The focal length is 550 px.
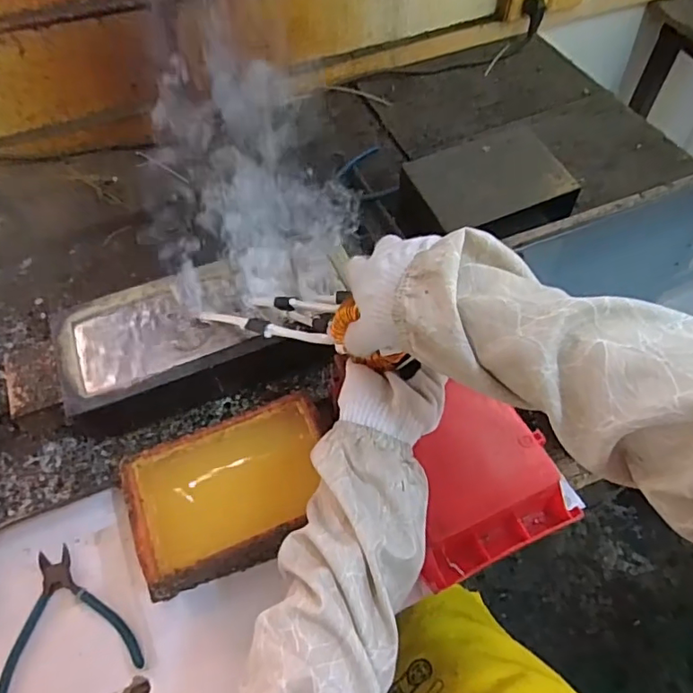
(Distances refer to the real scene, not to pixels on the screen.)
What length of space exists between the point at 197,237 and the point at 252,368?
17.0 centimetres

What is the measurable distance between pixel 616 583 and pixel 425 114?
1100 millimetres

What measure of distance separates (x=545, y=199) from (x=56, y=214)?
0.72 meters

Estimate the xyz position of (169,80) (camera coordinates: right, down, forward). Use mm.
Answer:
(-230, -347, 727)

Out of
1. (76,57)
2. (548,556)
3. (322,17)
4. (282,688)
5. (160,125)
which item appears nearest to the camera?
(282,688)

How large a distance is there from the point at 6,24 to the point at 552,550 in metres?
1.41

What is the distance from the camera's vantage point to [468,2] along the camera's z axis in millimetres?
1014

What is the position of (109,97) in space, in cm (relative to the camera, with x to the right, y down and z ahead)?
(-37.8, -39.9, 89.4)

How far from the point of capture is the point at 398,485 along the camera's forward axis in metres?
0.41

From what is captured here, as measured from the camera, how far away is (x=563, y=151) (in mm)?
927

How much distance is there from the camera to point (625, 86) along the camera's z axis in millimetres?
1308

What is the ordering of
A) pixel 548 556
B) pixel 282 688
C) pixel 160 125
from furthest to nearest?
pixel 548 556
pixel 160 125
pixel 282 688

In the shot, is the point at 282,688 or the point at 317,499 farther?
the point at 317,499

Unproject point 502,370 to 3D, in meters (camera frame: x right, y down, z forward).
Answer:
(0.093, 0.014, 0.325)

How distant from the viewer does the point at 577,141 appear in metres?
0.93

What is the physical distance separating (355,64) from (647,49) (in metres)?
0.72

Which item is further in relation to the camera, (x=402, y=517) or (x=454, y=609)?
(x=454, y=609)

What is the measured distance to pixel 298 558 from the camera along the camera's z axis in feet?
1.25

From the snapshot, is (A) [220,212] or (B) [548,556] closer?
(A) [220,212]

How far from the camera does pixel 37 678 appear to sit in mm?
499

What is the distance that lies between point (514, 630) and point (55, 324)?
115.2cm

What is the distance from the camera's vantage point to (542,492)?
1.615 ft

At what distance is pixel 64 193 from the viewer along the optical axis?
0.87 metres
